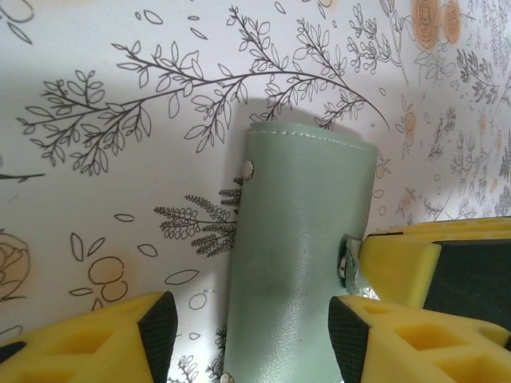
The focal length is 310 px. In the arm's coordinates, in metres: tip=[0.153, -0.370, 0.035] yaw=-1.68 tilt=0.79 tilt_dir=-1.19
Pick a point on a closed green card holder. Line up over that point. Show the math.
Closed green card holder: at (303, 239)
Where the gripper would land: (238, 292)
Error right in the image ≈ 0.020 m
Error up in the image ≈ 0.016 m
Image right, in the arm's axes = (cos(yaw), sin(yaw)) = (cos(-1.68), sin(-1.68)) = (-0.109, -0.994)
Image up, in the arm's axes = (-sin(yaw), cos(yaw)) = (0.994, -0.109)
Move = error right × image right + error up × image up = 0.020 × (-0.109, -0.994) + 0.016 × (0.994, -0.109) = (0.014, -0.022) m
Target = tip + move = (0.153, -0.370) + (0.014, -0.022) = (0.167, -0.392) m
Distance to move = √(0.014² + (-0.022)²) = 0.026 m
Lined up before moving (within 0.02 m)? 0.026 ≥ 0.02, so no
